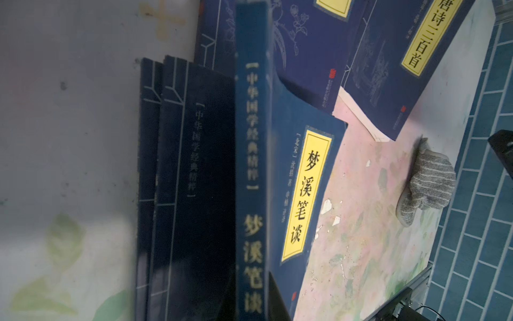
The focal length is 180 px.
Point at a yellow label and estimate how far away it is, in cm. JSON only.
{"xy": [316, 145], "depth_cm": 12.7}
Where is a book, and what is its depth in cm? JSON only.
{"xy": [407, 31], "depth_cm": 21.8}
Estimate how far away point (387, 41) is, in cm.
21.1
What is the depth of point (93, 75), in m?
0.095
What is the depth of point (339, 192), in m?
0.237
